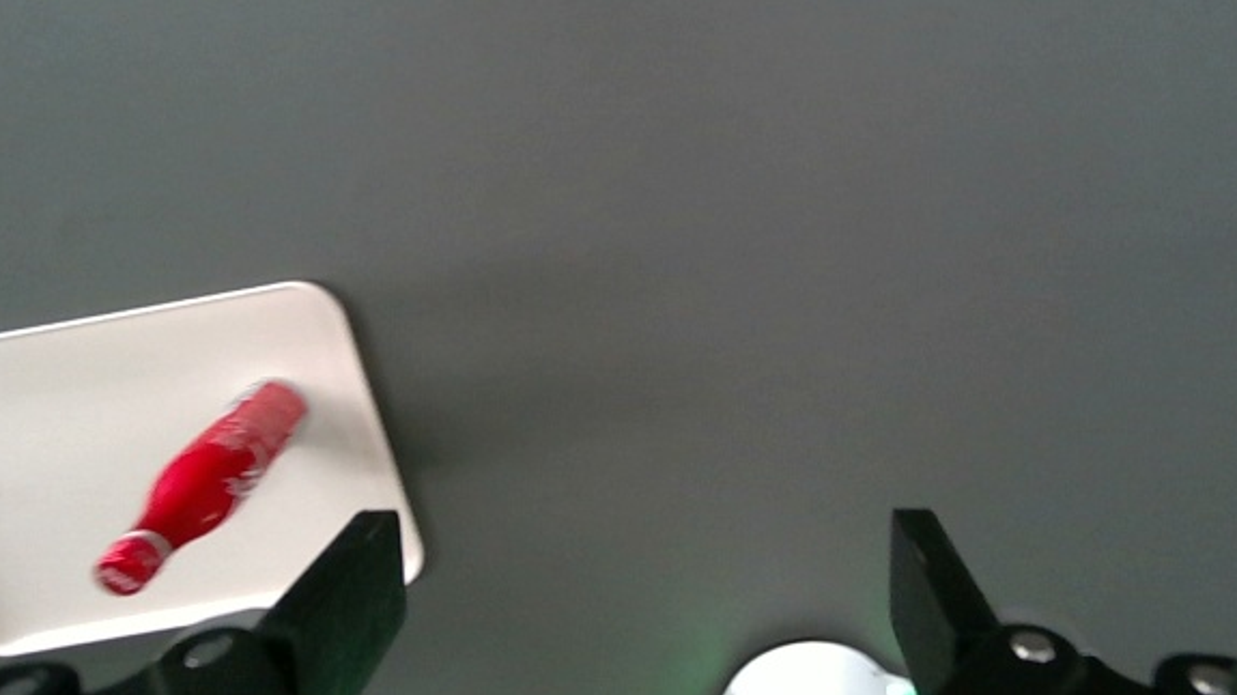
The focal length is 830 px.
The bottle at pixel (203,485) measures 5 cm across.
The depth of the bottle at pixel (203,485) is 48 cm.
